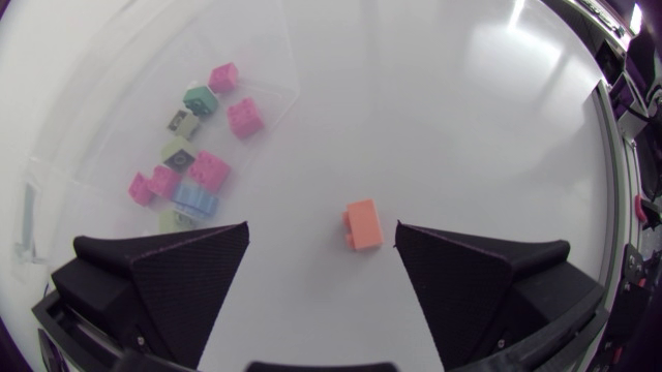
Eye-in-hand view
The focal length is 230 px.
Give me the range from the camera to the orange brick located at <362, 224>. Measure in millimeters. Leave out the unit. 149
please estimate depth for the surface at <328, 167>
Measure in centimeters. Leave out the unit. 20.4
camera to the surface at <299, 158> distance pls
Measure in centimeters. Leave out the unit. 21.3
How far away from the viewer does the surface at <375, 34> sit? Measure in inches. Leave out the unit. 10.7
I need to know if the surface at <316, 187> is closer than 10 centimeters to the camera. No
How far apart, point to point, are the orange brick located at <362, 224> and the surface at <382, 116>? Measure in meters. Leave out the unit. 0.114
